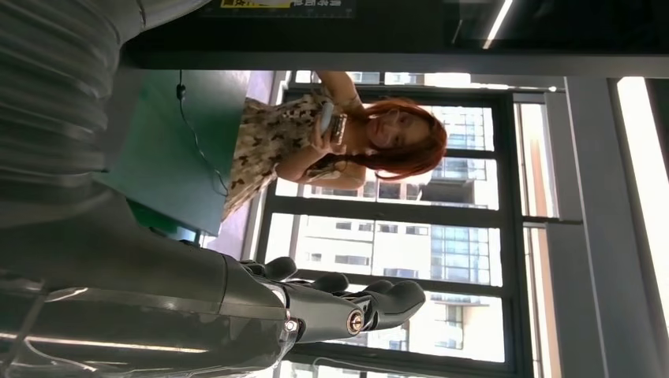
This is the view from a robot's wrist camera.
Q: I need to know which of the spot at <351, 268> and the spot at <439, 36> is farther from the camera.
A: spot at <351, 268>
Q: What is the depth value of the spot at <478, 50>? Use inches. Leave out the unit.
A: 16.0
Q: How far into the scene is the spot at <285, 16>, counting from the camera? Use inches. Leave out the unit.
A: 18.2
